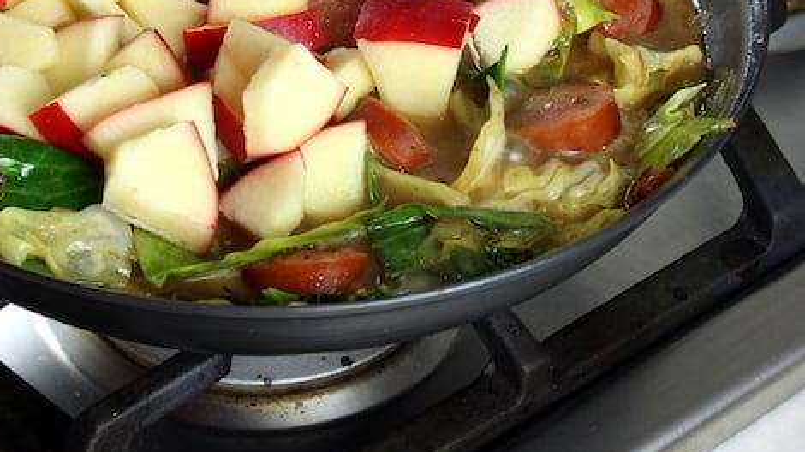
<question>depth from camera for the chopped apple piece near (158, 118)</question>
<answer>~63.6 cm</answer>
<question>Distance, the gas burner near (242, 379) to the chopped apple piece near (158, 118)?</question>
<answer>~7.9 cm</answer>
<question>The spot at pixel (511, 33) to the chopped cabbage near (535, 180), how far?</question>
<answer>~5.5 cm</answer>
<question>I need the actual distance from the spot at pixel (103, 252) to the spot at pixel (298, 14), not the on-screen one.</question>
<answer>~10.0 cm</answer>
<question>please estimate depth for the gas burner</question>
<answer>~65.7 cm</answer>
<question>Depth to the spot at pixel (511, 33), please.</question>
<answer>~68.6 cm</answer>
<question>Guess how far the chopped cabbage near (535, 180) is from the lens.</question>
<answer>~64.8 cm</answer>
<question>Estimate how far from the lens the spot at pixel (636, 172) is.</question>
<answer>~66.3 cm</answer>
